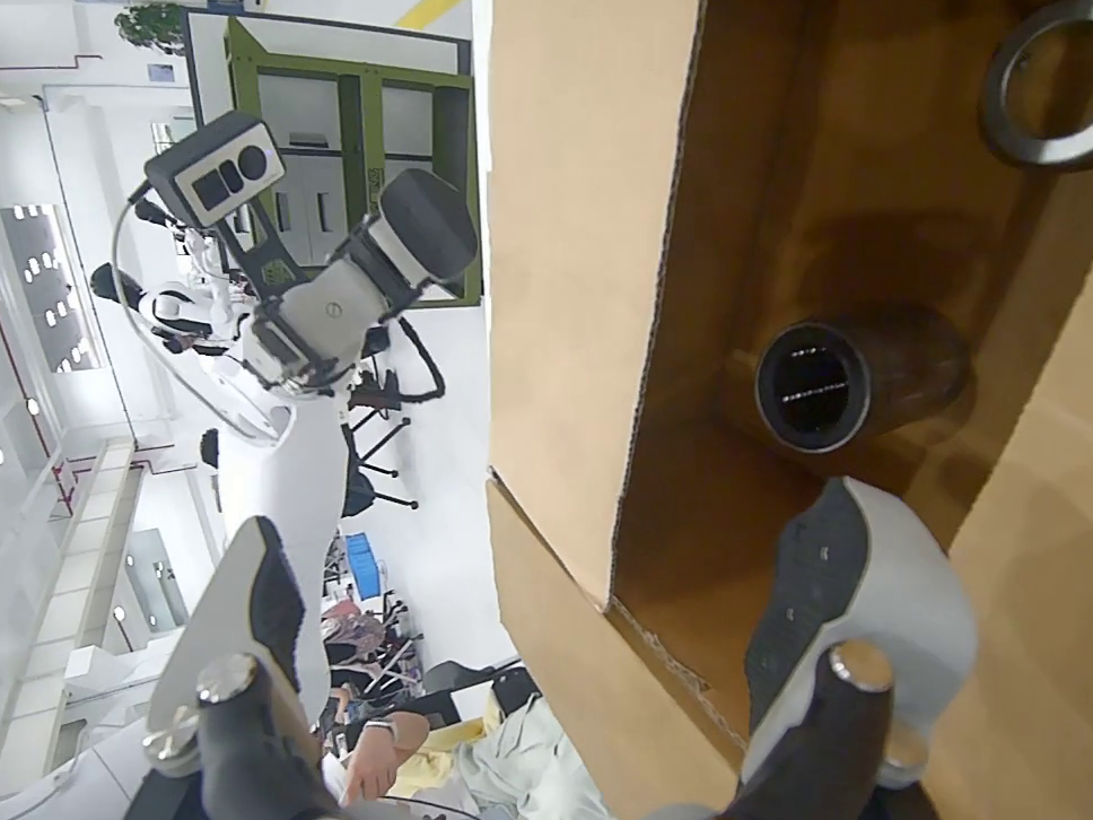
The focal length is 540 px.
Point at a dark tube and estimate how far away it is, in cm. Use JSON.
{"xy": [895, 367], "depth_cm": 18.6}
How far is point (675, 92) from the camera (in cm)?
11.2
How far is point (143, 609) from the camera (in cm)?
558.5
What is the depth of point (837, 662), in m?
0.071
